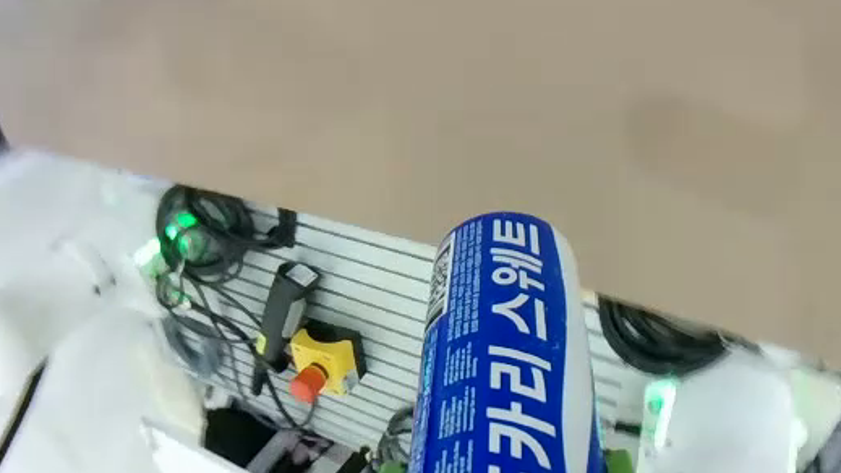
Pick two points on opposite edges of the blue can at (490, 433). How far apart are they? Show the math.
Real size ~ 3.9 cm
Endpoints: (412, 433), (598, 433)
Size in the image = 598 - 412 = 186 px
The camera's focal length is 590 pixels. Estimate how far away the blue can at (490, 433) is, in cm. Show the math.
Depth = focal length * real size / size in the image = 590 * 3.9 / 186 = 12.4 cm
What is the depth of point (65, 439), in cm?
161.4
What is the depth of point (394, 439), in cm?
80.6
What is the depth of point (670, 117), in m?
0.319
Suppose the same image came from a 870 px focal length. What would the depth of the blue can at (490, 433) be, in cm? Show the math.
Depth = focal length * real size / size in the image = 870 * 3.9 / 186 = 18.2 cm
